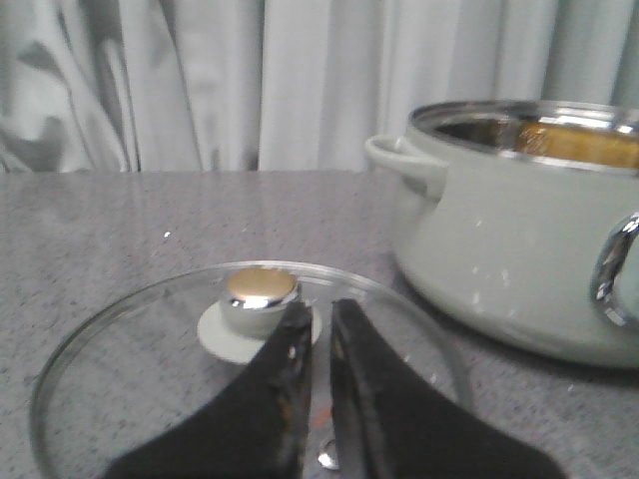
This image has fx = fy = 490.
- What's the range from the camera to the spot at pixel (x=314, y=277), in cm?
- 41.0 cm
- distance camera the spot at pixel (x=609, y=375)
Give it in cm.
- 31.3 cm
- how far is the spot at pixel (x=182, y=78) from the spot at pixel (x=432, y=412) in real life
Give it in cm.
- 63.0 cm
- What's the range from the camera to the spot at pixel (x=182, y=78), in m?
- 0.630 m
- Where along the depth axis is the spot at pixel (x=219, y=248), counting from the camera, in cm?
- 45.2 cm
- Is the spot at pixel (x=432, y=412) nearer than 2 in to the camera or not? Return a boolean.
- false
